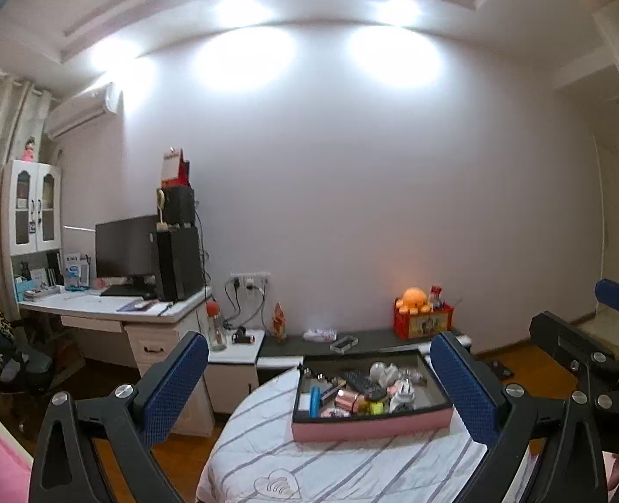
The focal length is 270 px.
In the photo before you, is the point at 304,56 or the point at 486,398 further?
the point at 304,56

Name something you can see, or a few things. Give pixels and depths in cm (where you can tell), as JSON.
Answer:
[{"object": "black remote", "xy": [363, 383], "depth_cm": 51.1}, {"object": "white desk", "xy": [106, 309], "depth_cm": 106.5}, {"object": "round table", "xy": [345, 487]}, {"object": "pink box", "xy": [369, 429], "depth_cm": 36.8}, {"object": "blue tube", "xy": [315, 400], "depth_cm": 44.7}, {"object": "rose-gold cylinder", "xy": [350, 400], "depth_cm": 43.4}]

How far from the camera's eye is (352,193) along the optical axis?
4.986 feet

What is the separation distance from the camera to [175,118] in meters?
1.454

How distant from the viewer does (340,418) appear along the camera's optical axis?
0.371 meters

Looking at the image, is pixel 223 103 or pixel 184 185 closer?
pixel 184 185

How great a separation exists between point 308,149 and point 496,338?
1.929 meters

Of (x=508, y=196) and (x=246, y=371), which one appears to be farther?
(x=508, y=196)

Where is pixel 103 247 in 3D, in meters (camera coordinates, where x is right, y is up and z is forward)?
(-1.322, 0.029, 1.353)

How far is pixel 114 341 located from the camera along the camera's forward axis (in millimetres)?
1607

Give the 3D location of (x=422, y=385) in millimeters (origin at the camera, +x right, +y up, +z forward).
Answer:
(247, -294, 500)

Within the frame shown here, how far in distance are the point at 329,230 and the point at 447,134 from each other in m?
1.033

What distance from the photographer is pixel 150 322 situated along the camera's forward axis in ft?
3.339

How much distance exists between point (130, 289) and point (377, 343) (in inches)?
58.54

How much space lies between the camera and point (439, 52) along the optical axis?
1428 mm

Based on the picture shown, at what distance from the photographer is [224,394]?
1.223m

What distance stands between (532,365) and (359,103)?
2223 mm

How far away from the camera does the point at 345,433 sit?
37.1 centimetres
